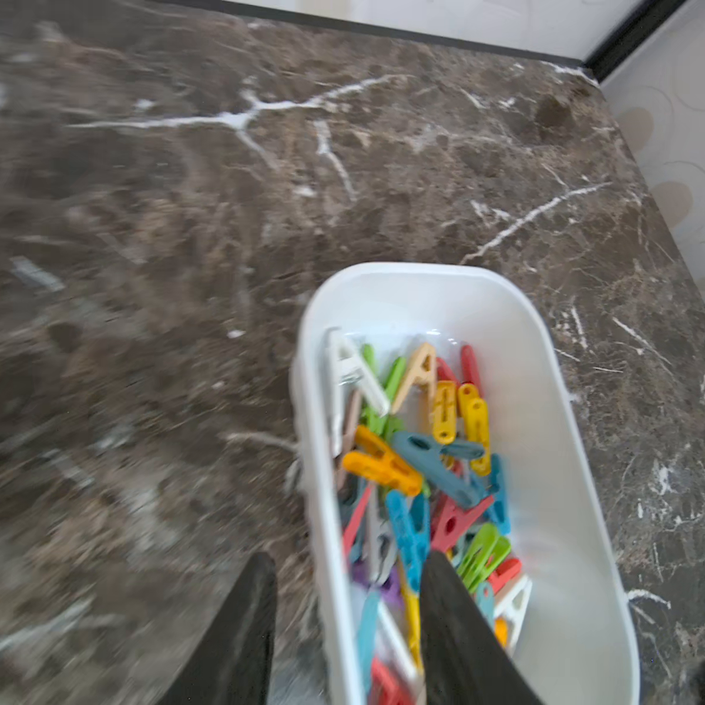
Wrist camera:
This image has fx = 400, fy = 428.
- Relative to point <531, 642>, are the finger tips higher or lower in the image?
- higher
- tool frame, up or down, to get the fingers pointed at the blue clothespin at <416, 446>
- down
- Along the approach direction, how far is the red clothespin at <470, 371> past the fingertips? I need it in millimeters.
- 189mm
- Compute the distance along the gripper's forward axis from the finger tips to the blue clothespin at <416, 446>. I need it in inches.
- 5.0in
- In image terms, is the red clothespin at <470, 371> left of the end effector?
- no
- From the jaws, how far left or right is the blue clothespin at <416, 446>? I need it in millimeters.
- right: 42mm
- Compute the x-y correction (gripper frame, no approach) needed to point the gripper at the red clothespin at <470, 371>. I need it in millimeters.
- right: 91mm / down: 55mm
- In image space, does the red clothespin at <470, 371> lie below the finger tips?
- no
